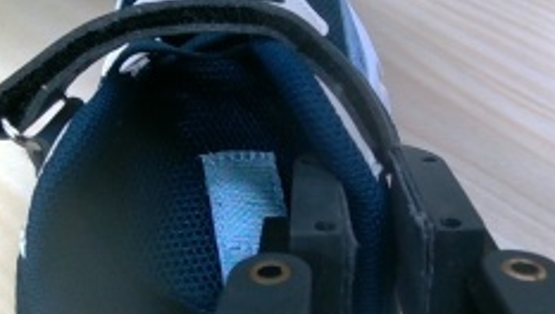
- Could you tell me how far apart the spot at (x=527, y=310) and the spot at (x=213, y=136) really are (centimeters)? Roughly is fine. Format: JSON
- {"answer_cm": 9}
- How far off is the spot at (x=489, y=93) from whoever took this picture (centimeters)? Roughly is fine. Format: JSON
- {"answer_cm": 22}
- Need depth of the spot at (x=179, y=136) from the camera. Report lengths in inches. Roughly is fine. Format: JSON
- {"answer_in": 5}
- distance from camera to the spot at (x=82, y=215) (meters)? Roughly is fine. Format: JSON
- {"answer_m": 0.12}
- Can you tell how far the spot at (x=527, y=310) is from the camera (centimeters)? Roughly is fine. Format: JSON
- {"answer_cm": 6}
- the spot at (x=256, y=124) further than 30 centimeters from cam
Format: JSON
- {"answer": false}
